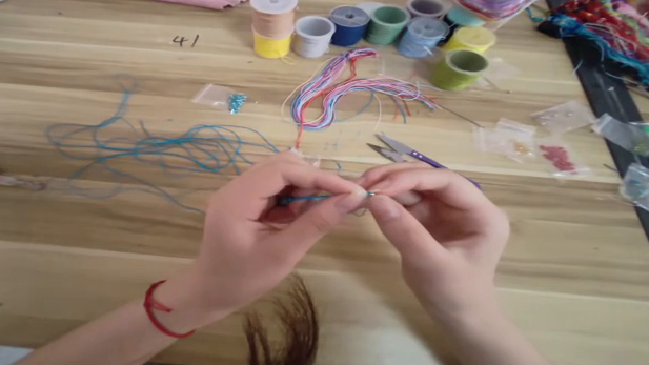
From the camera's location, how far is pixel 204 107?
0.34m

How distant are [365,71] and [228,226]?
12.77 inches

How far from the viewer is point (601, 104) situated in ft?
1.42

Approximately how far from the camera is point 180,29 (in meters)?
0.38

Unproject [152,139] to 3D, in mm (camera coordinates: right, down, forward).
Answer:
(-184, -59, 320)

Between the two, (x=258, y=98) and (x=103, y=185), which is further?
(x=258, y=98)

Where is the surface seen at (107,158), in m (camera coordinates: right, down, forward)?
(-0.227, -0.031, 0.309)

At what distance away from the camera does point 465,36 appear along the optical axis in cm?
39.2

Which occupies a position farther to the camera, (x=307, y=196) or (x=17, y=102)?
(x=17, y=102)

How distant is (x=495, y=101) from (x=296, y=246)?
359mm

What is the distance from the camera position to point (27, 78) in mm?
320

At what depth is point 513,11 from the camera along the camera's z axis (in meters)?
0.33

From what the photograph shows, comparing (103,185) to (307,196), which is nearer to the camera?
(307,196)

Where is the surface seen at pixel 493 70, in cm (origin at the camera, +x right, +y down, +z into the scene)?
(20.6, -18.5, 42.8)

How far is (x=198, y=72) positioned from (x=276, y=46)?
10.4 centimetres

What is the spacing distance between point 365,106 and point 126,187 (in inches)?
11.16

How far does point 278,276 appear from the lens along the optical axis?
177mm

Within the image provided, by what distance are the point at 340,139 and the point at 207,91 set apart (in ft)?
0.55

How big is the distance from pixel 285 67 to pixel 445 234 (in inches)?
12.00

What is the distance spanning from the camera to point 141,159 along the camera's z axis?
0.31m

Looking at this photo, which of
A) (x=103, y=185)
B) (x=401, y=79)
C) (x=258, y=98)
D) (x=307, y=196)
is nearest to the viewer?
(x=307, y=196)

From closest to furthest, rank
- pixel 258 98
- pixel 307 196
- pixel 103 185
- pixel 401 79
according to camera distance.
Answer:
pixel 307 196 < pixel 103 185 < pixel 258 98 < pixel 401 79

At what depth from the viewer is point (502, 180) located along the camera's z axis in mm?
369
